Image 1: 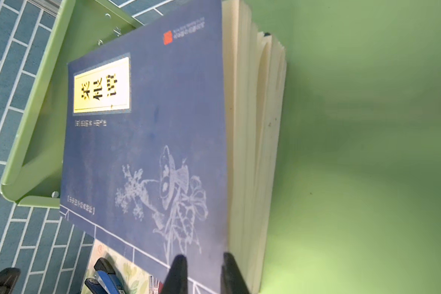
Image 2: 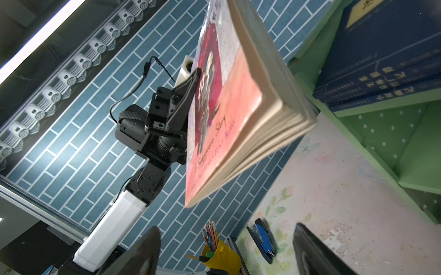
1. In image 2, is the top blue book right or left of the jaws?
right
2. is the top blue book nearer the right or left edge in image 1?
left
